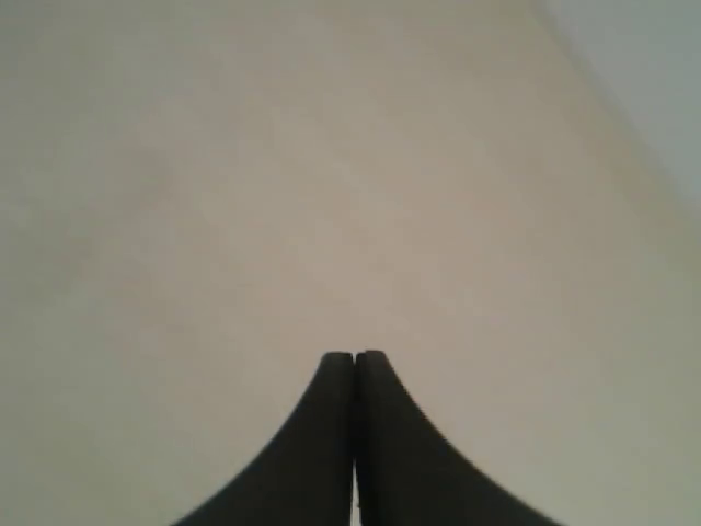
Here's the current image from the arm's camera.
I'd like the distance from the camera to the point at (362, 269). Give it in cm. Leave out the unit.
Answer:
32.1
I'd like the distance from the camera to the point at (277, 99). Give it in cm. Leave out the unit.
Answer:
31.2
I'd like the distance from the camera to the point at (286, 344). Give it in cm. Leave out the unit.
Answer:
29.6
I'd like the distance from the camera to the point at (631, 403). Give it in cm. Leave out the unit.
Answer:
38.8
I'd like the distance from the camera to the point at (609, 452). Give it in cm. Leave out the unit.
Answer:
37.1
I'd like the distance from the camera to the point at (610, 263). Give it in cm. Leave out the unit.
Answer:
40.8
